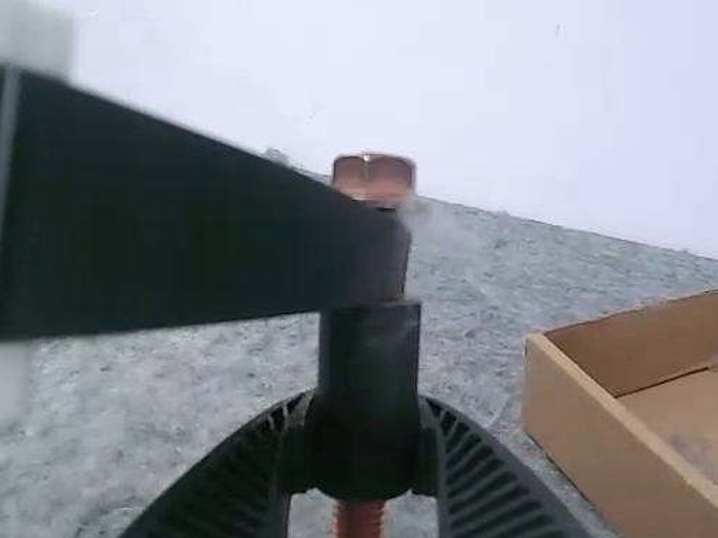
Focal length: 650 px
If you stretched a string from the spot at (321, 528) straight to the spot at (333, 260), how long would it be in meters? A rough figure will do.
0.16
The spot at (658, 146) vs the spot at (39, 474): how much deeper into the scene is the first in meters? A rough figure will do.
0.19
Of the spot at (321, 528) and the spot at (333, 260), is the latter farther from the camera? Return a boolean.
false
